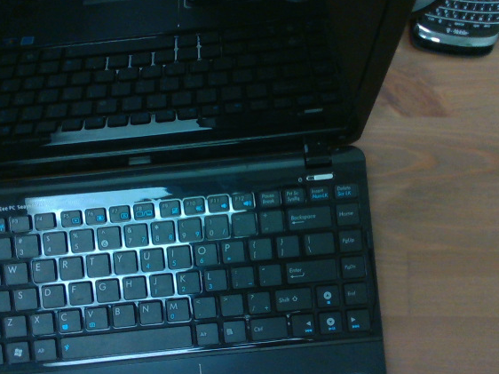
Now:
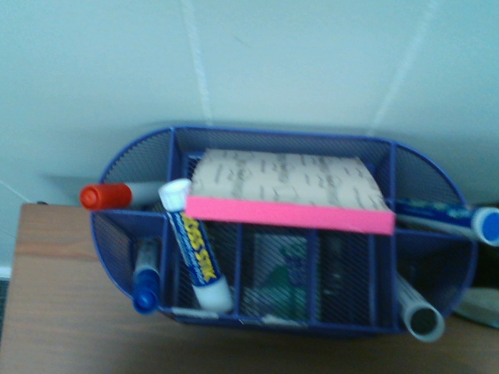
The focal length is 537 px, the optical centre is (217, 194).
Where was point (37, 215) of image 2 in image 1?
out of view
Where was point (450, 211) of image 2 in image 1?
out of view
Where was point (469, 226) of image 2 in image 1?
out of view
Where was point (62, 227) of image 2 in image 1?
out of view
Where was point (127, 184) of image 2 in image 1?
out of view
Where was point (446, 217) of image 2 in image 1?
out of view
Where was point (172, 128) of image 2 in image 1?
out of view
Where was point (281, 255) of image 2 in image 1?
out of view
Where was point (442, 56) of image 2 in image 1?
out of view
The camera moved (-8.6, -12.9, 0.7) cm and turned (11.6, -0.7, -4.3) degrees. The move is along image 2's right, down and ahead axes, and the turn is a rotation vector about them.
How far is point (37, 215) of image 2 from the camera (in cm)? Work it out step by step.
In image 1: out of view, so can't triangulate
Depth ≈ 42.7 cm
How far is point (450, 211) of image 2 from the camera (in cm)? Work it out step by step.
In image 1: out of view, so can't triangulate
Depth ≈ 30.1 cm
